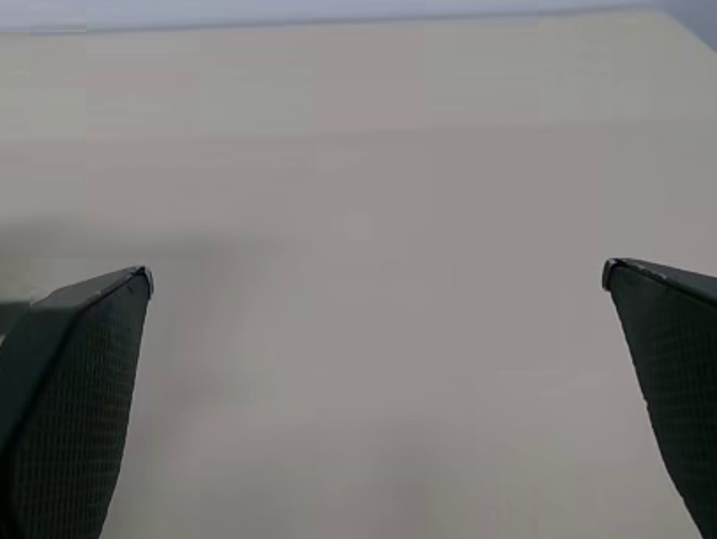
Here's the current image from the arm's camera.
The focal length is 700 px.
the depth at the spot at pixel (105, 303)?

8.1 centimeters.

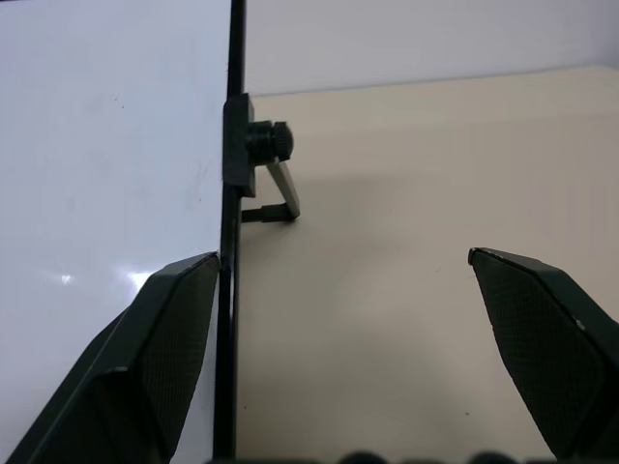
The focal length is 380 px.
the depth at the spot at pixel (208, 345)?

10.2 centimeters.

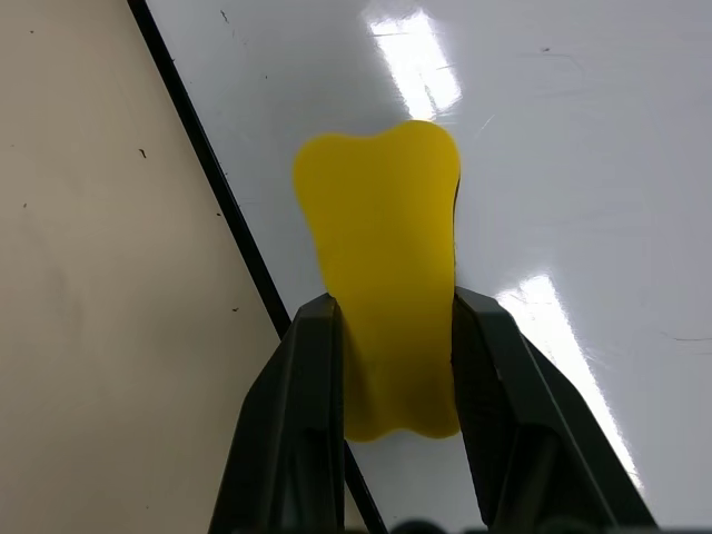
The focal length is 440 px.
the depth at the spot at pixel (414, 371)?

9.1 centimeters.

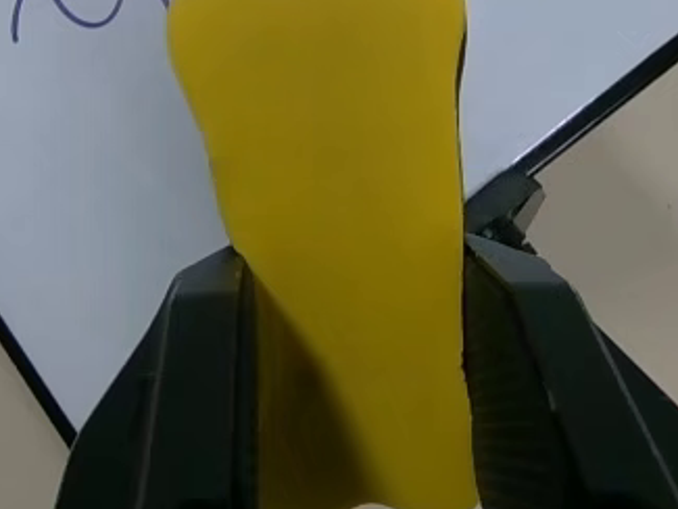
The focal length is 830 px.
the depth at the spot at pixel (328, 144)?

9.0 centimeters.

